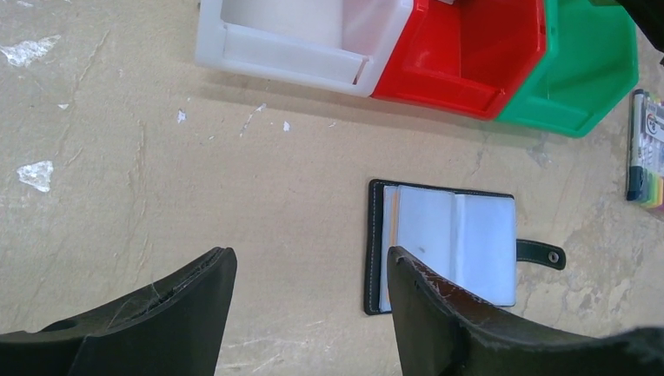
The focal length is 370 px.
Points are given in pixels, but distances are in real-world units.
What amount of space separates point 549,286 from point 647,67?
339mm

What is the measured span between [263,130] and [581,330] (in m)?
0.385

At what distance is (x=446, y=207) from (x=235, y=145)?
179mm

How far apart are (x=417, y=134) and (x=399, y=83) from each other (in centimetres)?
6.5

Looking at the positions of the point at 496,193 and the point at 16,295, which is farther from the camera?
the point at 496,193

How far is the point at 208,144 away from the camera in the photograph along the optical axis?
24.5 centimetres

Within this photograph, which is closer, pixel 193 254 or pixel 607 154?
pixel 193 254

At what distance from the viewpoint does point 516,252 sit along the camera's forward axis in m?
0.355

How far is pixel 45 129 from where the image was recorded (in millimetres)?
208

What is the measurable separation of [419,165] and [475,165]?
65 millimetres

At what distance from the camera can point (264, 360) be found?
24.9 cm

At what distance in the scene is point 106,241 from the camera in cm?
21.6

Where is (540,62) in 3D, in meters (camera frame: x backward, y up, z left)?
(-0.281, 0.094, -0.157)

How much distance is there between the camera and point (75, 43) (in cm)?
21.8

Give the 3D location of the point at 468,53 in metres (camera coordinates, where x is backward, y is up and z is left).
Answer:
(-0.336, 0.121, -0.122)

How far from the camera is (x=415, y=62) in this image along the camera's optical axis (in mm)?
321

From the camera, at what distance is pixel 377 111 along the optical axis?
30.4 centimetres

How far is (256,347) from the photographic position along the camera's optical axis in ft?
0.811

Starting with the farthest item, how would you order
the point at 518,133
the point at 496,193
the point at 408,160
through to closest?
the point at 518,133, the point at 496,193, the point at 408,160

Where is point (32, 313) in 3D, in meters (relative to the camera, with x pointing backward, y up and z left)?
(-0.198, -0.068, 0.163)

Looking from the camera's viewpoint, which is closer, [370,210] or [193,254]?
[193,254]

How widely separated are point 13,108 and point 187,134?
0.091 meters

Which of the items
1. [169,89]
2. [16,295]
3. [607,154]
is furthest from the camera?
[607,154]
